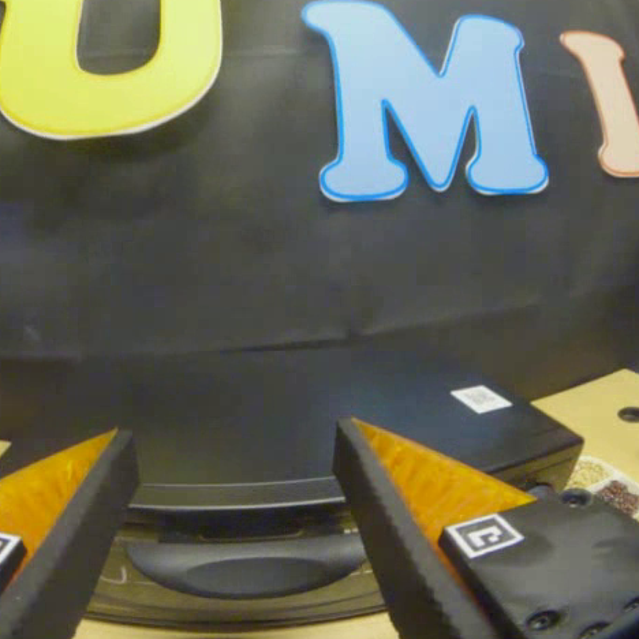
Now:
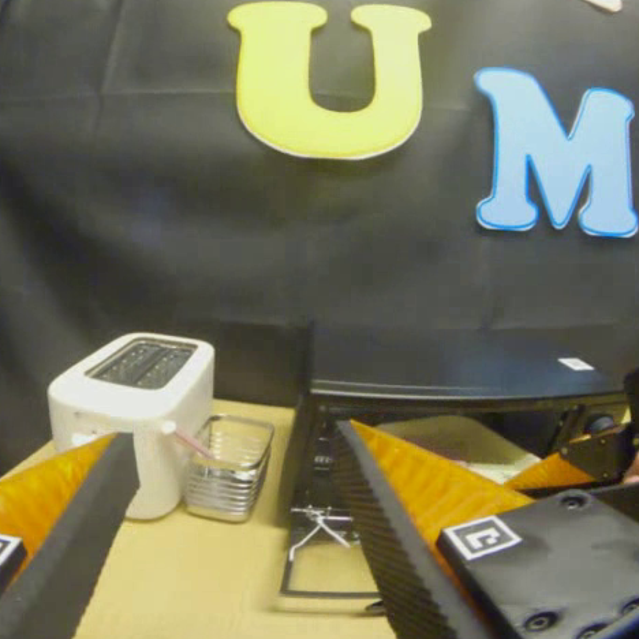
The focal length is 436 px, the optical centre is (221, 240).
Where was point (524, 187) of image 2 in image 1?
[385, 142]
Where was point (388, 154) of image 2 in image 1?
[183, 120]
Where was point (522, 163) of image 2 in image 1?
[377, 111]
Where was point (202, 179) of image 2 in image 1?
out of view
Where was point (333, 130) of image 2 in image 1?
[107, 98]
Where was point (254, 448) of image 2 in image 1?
hidden
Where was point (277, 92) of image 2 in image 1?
[39, 63]
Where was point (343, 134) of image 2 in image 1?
[119, 101]
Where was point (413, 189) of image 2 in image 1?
[230, 162]
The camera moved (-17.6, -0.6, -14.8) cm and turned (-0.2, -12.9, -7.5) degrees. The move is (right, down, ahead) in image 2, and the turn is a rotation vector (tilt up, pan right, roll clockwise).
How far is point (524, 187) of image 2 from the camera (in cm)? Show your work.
Same point in image 1: (385, 142)
Lens distortion: too large to triangulate
Estimated depth ≈ 60.0 cm
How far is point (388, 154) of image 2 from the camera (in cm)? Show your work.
Same point in image 1: (183, 120)
Lens distortion: too large to triangulate
Estimated depth ≈ 64.8 cm
